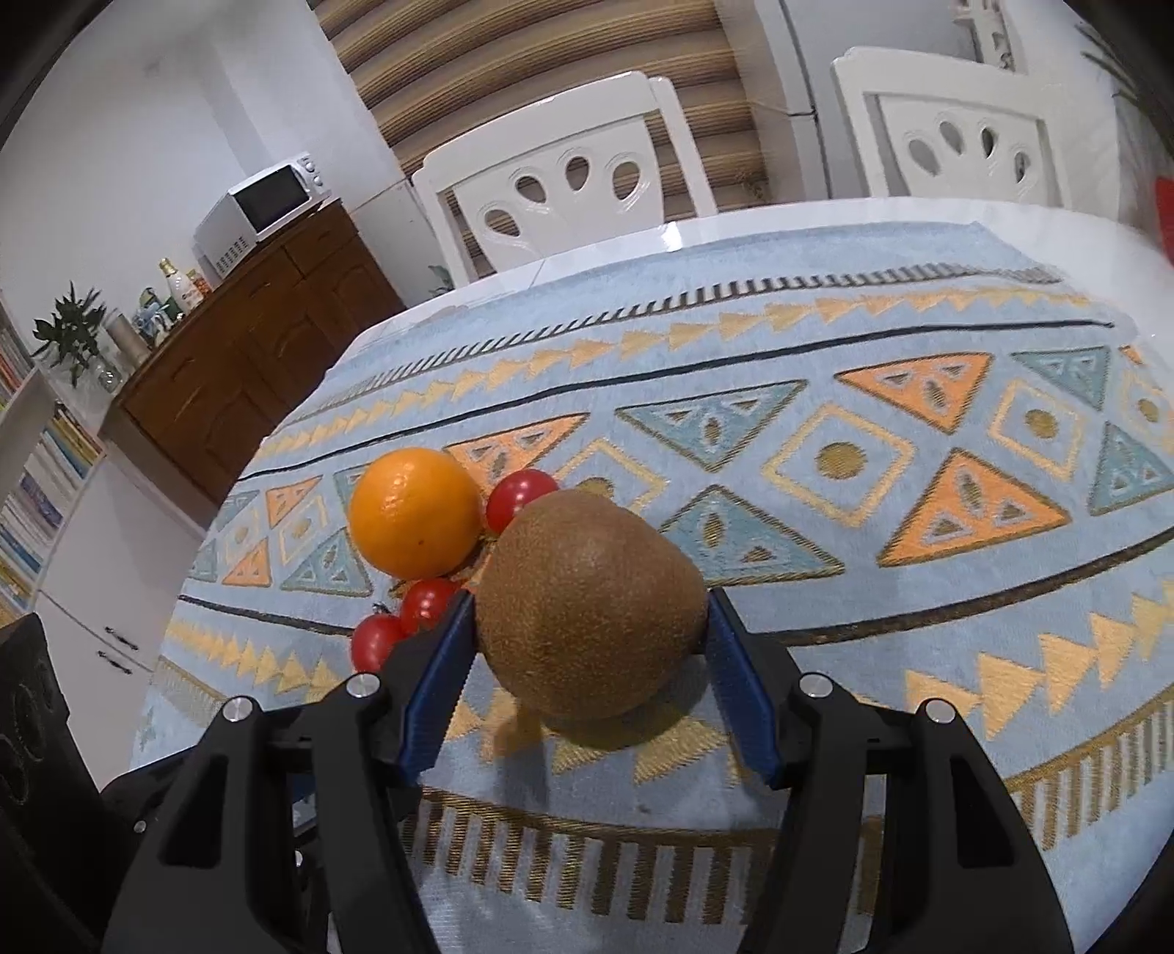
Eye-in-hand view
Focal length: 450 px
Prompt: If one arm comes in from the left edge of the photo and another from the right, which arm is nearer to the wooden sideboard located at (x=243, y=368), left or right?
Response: left

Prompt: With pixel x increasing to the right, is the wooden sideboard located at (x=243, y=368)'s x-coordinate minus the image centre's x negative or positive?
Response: negative

